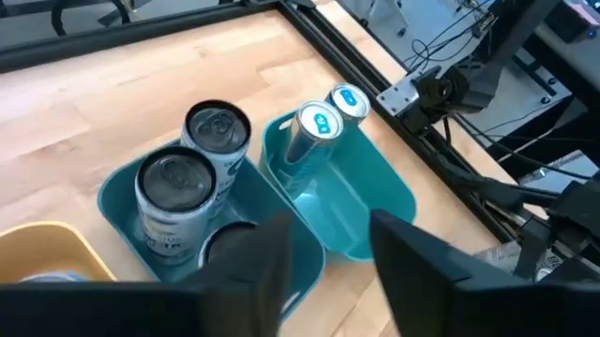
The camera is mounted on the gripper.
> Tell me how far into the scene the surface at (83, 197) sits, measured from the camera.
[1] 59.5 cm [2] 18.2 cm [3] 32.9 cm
3
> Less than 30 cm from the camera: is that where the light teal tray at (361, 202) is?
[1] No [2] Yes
1
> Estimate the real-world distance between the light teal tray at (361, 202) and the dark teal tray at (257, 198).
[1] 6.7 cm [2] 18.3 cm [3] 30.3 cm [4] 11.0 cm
2
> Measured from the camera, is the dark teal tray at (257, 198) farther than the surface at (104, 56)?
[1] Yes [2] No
2
